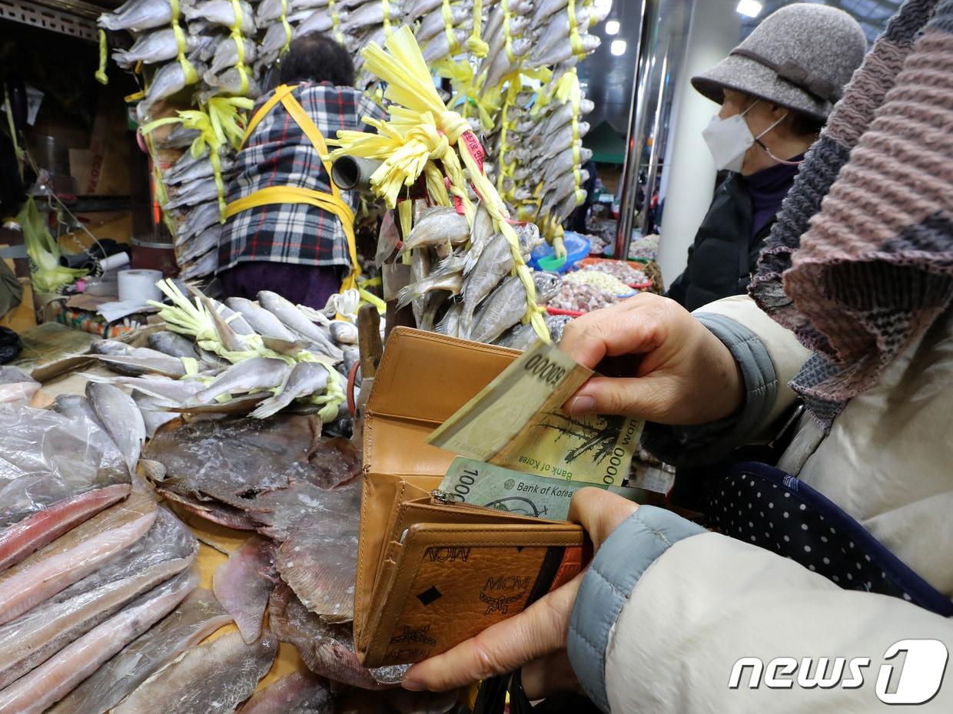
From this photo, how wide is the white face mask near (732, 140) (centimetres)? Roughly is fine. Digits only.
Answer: 13
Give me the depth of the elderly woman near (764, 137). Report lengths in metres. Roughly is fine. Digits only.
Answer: 1.05
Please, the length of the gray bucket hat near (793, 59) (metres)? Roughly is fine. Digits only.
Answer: 0.26
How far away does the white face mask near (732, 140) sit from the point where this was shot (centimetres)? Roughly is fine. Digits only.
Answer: 108
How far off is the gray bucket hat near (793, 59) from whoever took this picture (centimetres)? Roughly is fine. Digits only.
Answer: 99
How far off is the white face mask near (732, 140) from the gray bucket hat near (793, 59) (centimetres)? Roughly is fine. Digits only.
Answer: 13
